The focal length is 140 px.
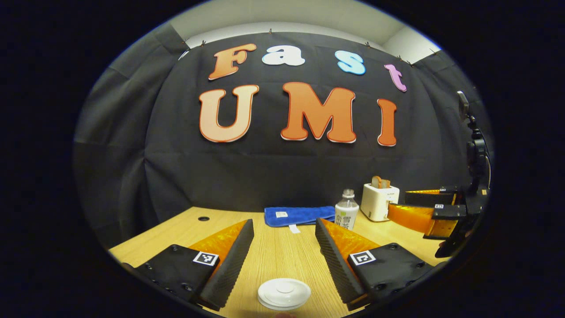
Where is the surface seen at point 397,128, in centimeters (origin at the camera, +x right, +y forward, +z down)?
(67.7, 61.4, -22.9)

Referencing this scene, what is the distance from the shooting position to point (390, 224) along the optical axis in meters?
0.43

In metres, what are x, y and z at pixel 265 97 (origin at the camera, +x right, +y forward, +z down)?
(-0.084, 0.604, -0.350)

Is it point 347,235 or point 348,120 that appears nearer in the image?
point 347,235

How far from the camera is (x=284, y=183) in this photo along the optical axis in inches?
25.53

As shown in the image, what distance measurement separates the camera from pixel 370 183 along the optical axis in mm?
639

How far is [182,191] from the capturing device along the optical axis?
594mm

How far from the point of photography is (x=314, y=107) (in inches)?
23.84

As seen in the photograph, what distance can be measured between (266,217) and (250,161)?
29.8 cm

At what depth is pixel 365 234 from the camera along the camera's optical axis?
390mm

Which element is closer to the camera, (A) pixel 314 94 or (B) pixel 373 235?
(B) pixel 373 235

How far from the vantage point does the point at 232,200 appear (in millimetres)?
639

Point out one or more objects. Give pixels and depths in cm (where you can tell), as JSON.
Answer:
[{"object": "bottle", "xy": [346, 212], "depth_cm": 29.3}, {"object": "folded blue cloth", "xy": [299, 215], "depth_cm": 57.8}, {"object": "white teacup lid", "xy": [284, 293]}]

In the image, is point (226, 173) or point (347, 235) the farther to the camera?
point (226, 173)

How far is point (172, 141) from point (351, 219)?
0.83 metres

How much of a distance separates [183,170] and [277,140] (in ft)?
1.66

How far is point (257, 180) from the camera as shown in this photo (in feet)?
2.10

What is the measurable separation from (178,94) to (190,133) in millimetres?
292
